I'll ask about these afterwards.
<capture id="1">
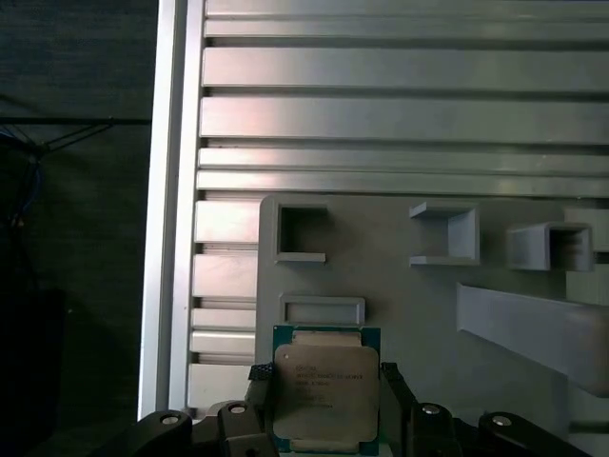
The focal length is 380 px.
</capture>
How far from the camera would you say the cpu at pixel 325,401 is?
~6.0in
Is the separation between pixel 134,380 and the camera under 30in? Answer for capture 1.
No
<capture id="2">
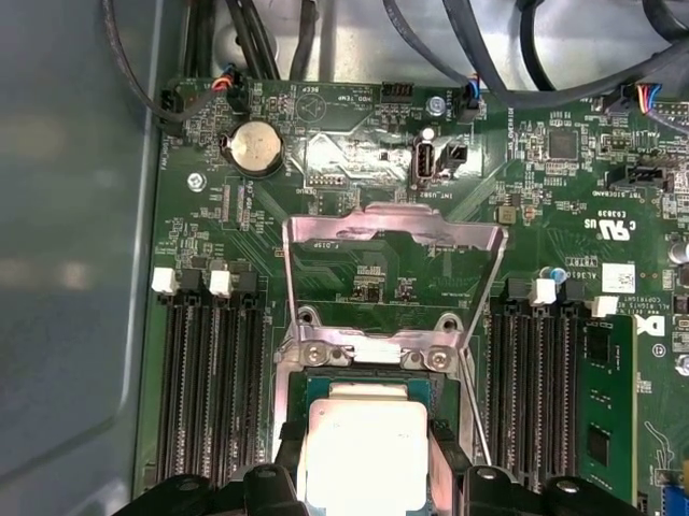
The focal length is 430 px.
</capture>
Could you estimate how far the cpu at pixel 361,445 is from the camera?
~5.8in
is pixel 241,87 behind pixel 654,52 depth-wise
No
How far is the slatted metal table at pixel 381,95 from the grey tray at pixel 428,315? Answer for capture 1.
~6.5in
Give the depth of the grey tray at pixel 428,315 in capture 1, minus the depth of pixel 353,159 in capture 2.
3.7in
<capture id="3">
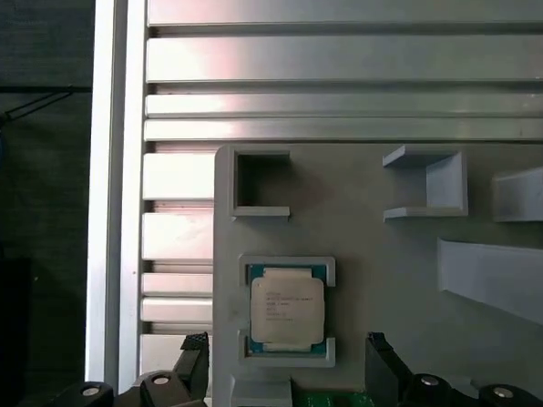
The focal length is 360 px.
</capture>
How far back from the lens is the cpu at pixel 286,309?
~8.3in
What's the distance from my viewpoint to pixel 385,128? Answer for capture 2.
~6.8in
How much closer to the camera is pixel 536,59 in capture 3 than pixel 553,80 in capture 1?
1.5in
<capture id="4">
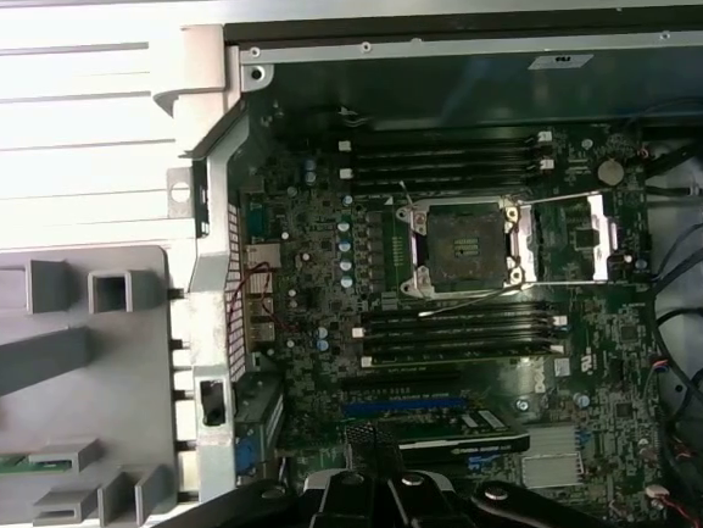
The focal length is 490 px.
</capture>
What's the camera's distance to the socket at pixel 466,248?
~14.3in
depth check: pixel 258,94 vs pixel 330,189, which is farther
Pixel 330,189
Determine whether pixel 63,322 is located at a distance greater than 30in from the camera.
No
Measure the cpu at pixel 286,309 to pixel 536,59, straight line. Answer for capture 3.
~9.1in
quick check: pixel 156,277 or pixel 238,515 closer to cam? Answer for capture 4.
Pixel 238,515
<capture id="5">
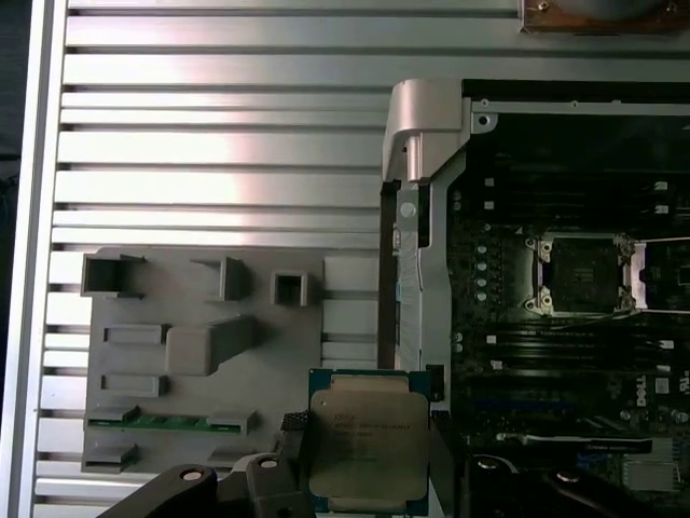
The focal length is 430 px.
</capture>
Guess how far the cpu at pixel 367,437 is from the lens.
~6.0in
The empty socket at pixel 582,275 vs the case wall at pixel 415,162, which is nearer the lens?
The case wall
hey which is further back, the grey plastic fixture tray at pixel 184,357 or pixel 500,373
Pixel 500,373
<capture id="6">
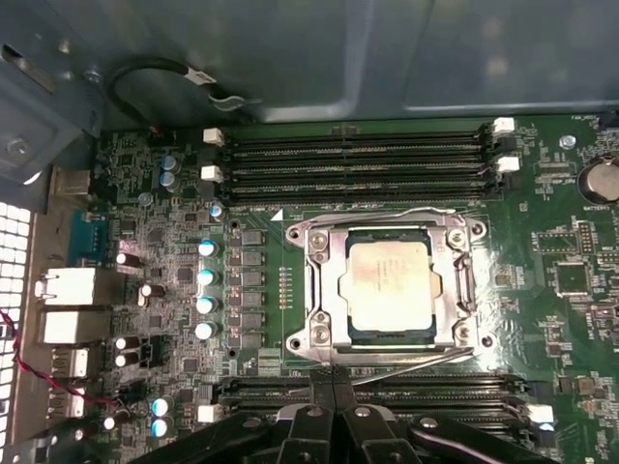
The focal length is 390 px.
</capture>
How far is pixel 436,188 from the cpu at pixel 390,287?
~2.3in
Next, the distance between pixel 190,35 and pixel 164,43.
~0.5in
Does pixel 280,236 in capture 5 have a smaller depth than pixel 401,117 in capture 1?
No
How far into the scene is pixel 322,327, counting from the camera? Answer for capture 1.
~6.9in
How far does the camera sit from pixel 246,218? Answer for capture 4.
~13.6in
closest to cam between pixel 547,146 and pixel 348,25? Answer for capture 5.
Pixel 547,146
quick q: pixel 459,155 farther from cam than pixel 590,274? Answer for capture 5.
No
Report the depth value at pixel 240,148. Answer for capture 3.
~7.8in
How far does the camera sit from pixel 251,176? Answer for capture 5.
~16.3in
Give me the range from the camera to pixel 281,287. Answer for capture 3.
~8.4in
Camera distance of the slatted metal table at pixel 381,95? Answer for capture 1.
~11.2in
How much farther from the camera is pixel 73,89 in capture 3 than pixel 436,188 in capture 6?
31.8in
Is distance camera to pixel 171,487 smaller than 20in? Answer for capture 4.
Yes
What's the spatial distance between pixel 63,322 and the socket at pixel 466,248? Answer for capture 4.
~12.3in
